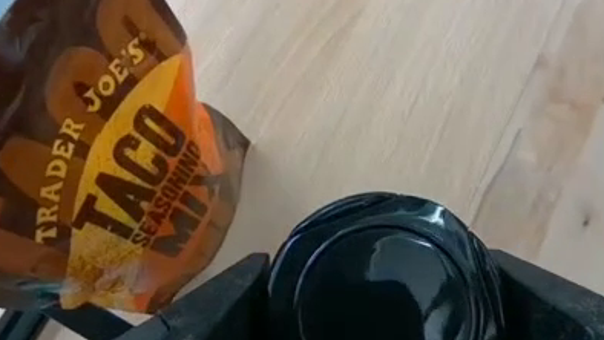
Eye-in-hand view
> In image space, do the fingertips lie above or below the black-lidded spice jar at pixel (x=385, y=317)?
Above
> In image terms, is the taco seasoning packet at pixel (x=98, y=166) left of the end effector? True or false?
True
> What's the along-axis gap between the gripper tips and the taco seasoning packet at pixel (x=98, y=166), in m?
0.011 meters
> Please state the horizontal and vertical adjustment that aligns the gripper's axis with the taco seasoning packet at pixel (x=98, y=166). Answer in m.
Left 0.062 meters, up 0.021 meters
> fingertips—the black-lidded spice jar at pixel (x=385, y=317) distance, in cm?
2.2 centimeters
